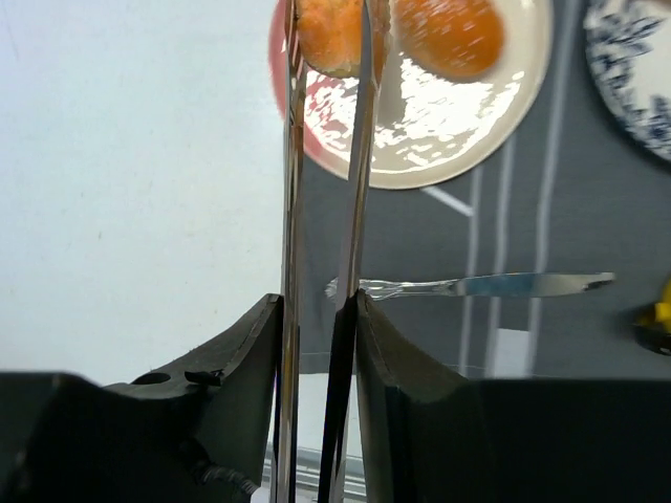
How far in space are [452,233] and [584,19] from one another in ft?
0.575

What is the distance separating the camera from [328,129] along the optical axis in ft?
1.103

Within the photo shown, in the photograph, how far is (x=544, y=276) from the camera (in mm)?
323

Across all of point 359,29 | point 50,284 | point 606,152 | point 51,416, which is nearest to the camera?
point 51,416

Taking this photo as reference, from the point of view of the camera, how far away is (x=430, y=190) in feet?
1.080

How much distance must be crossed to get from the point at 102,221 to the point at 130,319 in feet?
0.342

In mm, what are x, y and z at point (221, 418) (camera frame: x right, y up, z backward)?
(-19, -27, -68)

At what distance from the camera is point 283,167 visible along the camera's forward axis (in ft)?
1.180

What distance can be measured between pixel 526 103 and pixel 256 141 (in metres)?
0.219

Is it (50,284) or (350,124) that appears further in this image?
(50,284)

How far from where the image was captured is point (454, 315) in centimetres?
34.5

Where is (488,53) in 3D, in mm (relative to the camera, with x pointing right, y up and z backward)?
(102, 136, -272)

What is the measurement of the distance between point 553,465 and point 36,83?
52.0cm

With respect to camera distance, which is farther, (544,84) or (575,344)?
(575,344)

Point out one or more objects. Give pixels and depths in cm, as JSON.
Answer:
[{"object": "knife", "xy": [504, 284], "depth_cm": 33.1}, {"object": "blue patterned dish", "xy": [634, 64], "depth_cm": 27.8}]

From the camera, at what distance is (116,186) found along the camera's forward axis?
1.317 feet

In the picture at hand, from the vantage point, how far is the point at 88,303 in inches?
17.18

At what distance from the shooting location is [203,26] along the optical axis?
35.2 cm
